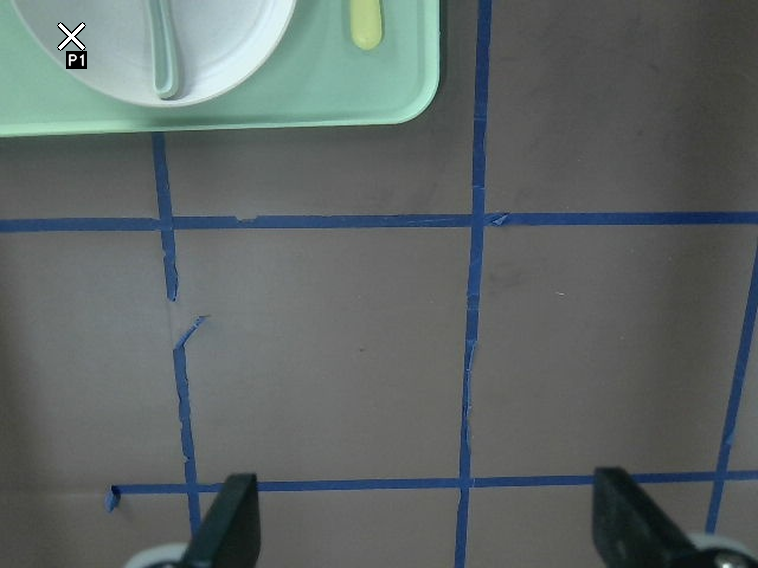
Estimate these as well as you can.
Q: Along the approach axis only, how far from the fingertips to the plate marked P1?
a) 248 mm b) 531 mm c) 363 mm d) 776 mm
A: a) 248 mm
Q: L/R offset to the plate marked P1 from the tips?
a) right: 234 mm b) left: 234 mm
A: b) left: 234 mm
